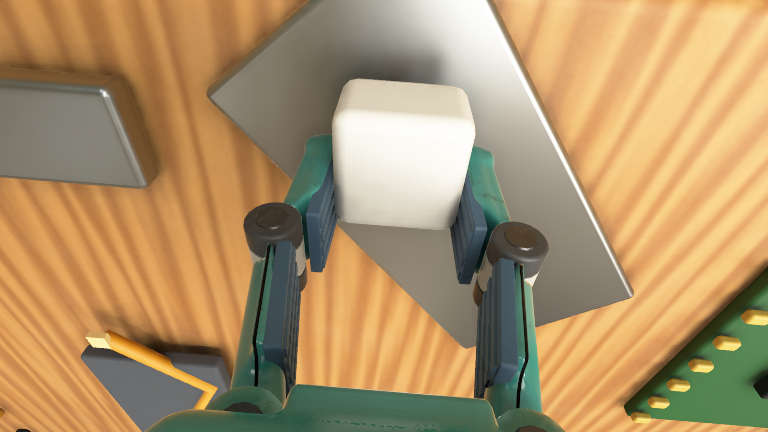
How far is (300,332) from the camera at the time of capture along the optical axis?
0.905ft

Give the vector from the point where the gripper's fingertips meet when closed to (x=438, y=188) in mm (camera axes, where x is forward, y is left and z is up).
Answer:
(-21, -12, 0)

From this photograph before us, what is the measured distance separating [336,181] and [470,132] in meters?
0.04

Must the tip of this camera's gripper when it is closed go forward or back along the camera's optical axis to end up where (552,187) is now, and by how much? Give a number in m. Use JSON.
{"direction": "forward", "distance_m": 0.039}

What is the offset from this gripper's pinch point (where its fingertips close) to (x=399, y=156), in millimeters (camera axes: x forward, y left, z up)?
(-27, 0, 8)

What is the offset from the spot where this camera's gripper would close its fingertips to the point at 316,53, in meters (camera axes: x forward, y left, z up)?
(0.007, 0.029, 0.051)

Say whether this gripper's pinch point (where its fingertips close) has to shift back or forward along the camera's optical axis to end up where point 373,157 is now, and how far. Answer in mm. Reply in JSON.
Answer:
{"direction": "back", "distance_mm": 27}

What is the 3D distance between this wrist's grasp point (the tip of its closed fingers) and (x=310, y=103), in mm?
53

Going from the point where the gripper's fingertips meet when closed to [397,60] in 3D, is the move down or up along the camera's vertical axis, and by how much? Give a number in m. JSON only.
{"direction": "up", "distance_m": 0.048}

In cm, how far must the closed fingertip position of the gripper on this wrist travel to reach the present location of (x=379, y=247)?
7.4

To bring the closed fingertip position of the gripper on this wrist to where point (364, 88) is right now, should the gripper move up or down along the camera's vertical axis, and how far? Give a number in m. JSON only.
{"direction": "up", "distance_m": 0.029}

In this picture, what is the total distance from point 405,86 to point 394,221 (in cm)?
4.1

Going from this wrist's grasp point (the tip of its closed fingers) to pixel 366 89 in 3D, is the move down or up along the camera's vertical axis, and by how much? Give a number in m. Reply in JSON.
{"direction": "up", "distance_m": 0.029}

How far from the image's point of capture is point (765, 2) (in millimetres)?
135

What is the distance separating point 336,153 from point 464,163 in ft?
0.12

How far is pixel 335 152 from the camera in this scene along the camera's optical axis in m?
0.11

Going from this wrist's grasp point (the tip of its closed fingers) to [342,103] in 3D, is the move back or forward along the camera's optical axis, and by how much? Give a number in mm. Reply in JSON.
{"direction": "back", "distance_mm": 27}

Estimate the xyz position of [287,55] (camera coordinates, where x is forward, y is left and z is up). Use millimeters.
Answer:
(144, 35, 59)

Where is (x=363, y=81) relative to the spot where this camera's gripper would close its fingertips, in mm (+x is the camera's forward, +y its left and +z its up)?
(-16, 11, 33)

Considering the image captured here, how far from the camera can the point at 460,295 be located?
0.23 m
